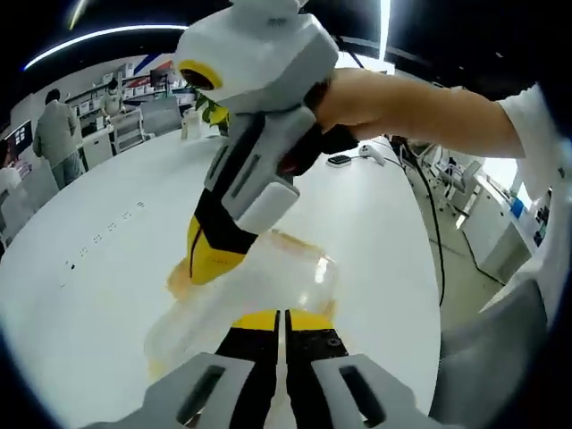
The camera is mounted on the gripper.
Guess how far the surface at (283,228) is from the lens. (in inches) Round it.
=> 13
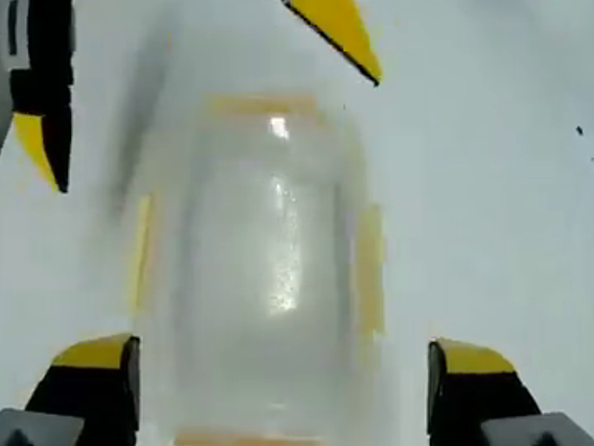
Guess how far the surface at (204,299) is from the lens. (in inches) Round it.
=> 9
